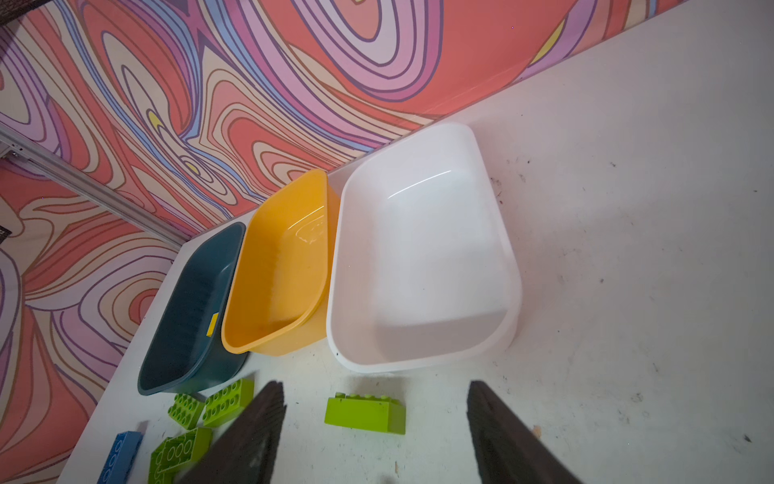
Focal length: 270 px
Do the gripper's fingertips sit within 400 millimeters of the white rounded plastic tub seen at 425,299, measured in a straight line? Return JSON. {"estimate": true}
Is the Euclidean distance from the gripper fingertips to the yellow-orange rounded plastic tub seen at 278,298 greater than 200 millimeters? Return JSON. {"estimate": true}
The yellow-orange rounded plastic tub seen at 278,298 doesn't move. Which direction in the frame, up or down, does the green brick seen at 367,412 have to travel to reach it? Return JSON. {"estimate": "up"}
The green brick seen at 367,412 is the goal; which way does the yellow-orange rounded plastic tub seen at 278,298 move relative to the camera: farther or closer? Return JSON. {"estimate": "closer"}
